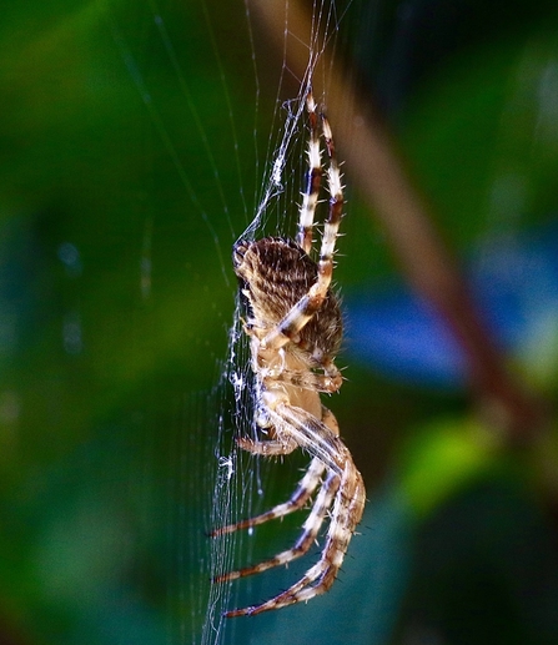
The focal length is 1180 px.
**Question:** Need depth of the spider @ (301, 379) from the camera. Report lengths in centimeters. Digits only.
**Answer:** 8

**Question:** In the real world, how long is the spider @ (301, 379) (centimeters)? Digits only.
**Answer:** 4

